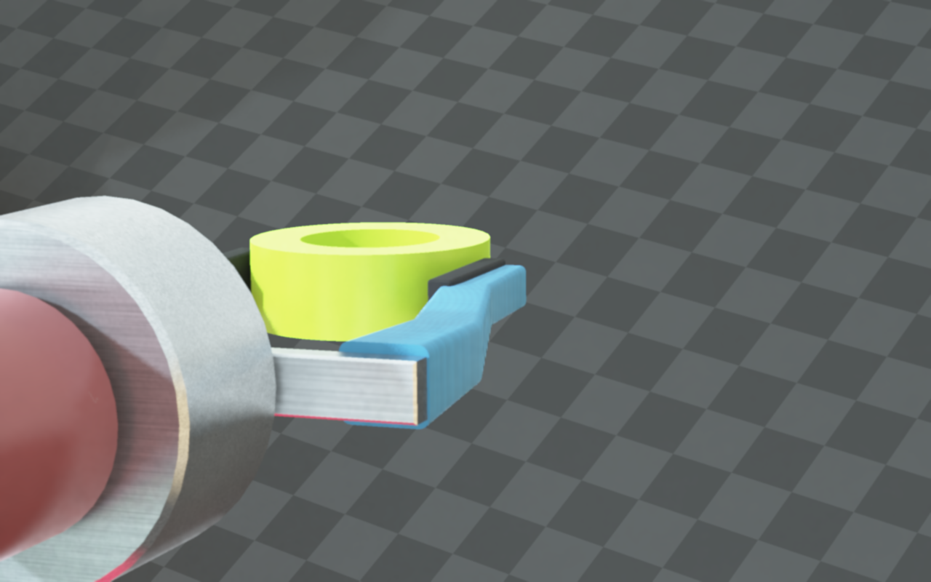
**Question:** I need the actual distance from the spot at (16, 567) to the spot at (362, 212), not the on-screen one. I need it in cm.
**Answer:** 180 cm

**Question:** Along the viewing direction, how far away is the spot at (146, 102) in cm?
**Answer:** 243 cm

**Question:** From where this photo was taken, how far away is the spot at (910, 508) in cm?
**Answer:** 186 cm

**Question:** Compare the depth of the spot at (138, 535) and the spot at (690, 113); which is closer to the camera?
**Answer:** the spot at (138, 535)

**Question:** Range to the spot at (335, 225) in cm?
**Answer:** 61 cm

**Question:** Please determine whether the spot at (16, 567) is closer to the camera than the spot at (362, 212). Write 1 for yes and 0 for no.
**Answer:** 1

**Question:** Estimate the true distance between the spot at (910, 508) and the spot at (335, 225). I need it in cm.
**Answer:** 131 cm

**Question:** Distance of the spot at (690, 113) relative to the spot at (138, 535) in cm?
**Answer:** 184 cm

